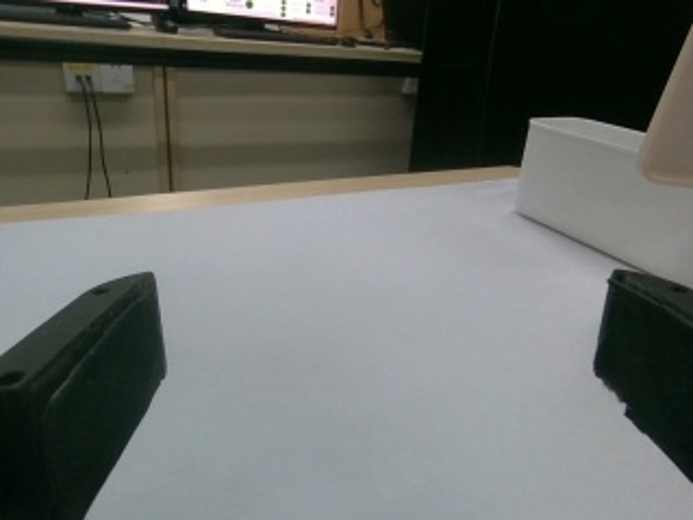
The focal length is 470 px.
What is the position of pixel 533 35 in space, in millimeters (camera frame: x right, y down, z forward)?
(513, -617, 1309)

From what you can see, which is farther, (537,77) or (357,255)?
(537,77)

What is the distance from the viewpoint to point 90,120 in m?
1.272

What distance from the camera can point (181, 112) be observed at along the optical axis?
1409 millimetres

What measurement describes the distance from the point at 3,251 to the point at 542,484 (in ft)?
1.161

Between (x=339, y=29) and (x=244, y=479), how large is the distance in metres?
1.926

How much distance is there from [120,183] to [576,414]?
1.431 m

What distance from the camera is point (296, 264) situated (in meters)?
0.350

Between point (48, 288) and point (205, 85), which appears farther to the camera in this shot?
point (205, 85)

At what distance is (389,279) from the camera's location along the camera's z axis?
348 mm

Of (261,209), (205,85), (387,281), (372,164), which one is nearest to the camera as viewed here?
(387,281)

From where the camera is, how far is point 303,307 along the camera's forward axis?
0.302 m

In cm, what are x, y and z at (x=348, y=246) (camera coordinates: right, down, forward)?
(0.1, -1.1, 38.5)

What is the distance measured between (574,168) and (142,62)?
2.985ft

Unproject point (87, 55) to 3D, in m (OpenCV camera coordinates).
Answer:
(-0.523, -0.413, 0.933)

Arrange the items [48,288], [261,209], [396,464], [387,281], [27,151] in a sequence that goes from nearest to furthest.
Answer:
1. [396,464]
2. [48,288]
3. [387,281]
4. [261,209]
5. [27,151]

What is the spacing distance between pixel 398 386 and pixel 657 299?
17.9 centimetres

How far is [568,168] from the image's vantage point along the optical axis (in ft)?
1.431

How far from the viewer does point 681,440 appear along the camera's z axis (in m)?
0.075

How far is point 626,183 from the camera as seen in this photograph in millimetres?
396

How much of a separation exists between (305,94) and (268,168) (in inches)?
11.06

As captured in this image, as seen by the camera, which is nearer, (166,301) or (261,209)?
(166,301)

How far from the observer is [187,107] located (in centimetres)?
141.3
